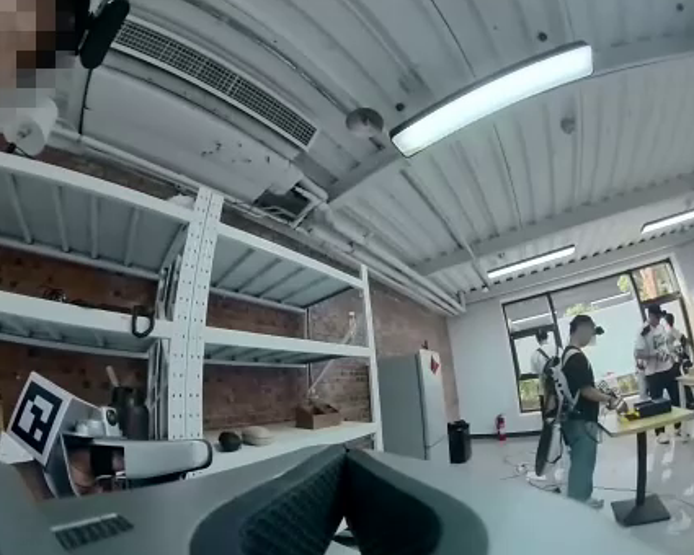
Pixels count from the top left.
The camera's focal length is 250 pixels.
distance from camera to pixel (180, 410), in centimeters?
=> 55.7 cm
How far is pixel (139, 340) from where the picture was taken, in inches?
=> 26.0 in
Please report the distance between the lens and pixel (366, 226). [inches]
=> 103.9 in
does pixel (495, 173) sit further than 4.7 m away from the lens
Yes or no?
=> No
